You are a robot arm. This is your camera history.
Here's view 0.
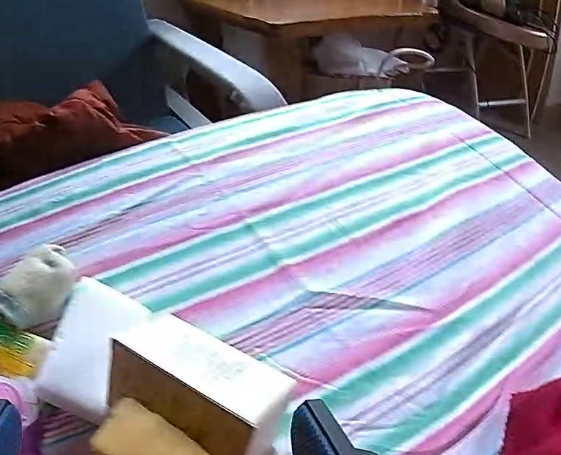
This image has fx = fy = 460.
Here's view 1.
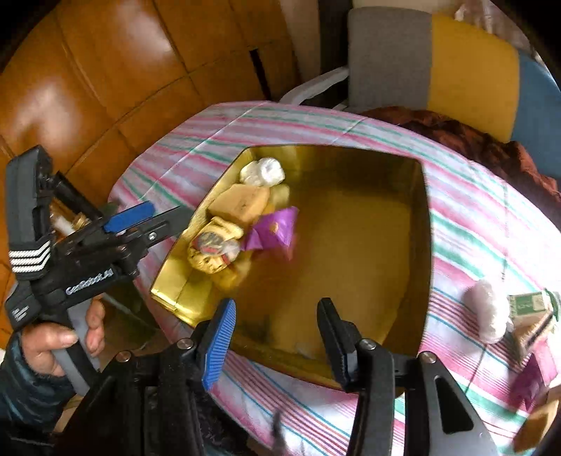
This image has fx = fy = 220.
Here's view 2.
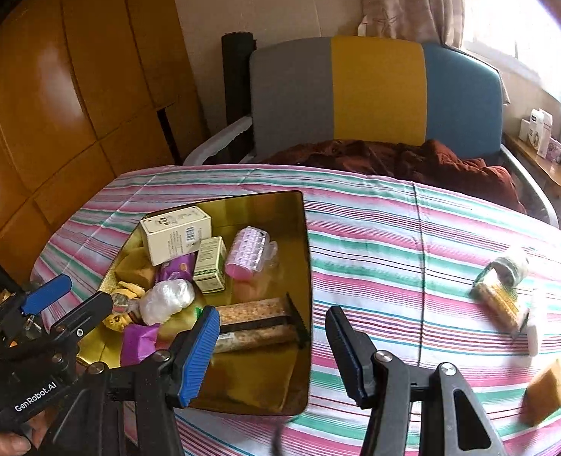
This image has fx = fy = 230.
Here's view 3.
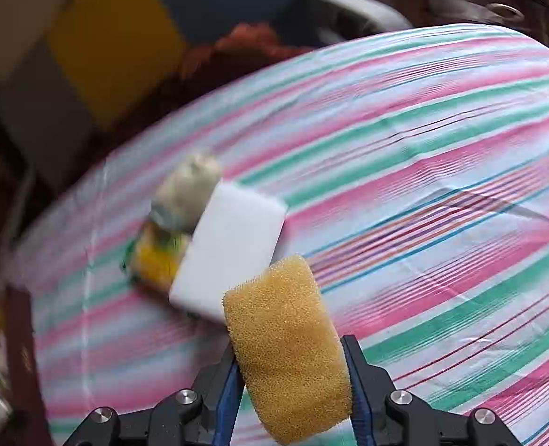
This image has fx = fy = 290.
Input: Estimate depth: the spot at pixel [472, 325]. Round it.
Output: 13 cm.
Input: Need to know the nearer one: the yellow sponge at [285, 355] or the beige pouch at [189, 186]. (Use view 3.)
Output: The yellow sponge.
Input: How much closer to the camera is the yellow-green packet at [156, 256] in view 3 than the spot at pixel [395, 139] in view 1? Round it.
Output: 9 cm.
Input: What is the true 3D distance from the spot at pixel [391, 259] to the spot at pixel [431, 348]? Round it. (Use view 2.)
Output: 12 cm.
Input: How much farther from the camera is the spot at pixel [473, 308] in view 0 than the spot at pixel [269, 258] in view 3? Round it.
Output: 13 cm.
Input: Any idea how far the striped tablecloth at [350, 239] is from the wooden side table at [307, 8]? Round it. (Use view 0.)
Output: 75 cm.
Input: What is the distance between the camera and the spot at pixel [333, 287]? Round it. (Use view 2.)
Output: 26 cm.
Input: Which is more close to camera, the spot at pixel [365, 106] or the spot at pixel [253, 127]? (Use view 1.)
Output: The spot at pixel [253, 127].
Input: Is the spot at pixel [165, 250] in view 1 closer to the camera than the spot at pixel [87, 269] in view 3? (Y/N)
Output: N.
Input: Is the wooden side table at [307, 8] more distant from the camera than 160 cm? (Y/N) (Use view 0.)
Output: N.
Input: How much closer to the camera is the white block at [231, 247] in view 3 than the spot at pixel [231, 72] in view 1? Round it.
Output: 57 cm.
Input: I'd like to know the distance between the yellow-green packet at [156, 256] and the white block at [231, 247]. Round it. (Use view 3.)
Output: 7 cm.
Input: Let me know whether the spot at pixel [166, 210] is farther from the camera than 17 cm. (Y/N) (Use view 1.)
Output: Y.
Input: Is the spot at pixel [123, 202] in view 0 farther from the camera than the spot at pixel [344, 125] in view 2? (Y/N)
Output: N.
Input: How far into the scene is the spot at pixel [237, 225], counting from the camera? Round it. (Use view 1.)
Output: 26 cm.
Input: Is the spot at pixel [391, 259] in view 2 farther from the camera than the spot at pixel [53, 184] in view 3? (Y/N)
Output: N.
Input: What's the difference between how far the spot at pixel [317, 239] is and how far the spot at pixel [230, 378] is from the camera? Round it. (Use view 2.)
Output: 13 cm.
